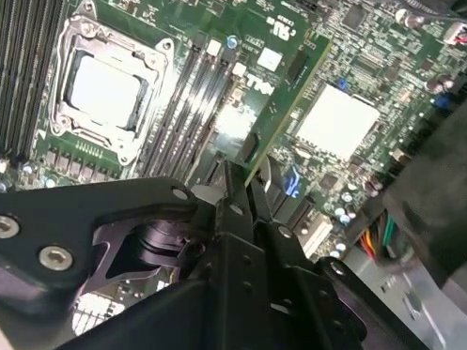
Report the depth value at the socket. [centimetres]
26.1
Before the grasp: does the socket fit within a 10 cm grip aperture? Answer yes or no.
yes
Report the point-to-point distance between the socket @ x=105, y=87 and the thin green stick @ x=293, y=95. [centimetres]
15.7
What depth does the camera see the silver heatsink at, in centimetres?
26.0
